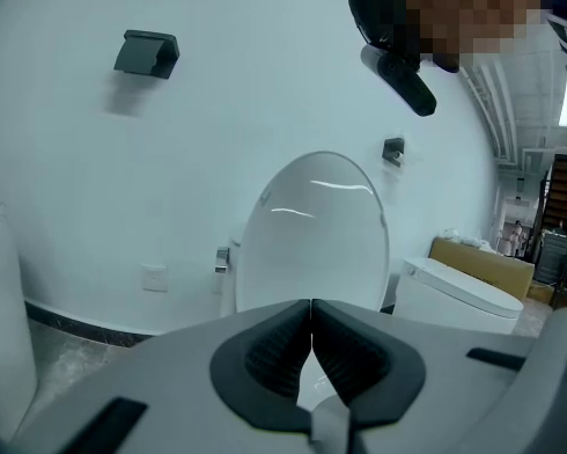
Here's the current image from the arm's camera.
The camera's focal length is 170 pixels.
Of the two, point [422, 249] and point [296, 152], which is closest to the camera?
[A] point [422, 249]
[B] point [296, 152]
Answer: B
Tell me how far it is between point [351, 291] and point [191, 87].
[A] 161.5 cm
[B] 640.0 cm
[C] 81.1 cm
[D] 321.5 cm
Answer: C
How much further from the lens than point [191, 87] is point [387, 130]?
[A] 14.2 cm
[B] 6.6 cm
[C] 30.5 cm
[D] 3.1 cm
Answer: C
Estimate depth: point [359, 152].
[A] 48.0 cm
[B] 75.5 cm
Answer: B
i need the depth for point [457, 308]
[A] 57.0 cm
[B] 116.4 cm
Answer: A
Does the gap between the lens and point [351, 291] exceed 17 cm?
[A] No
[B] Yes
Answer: B
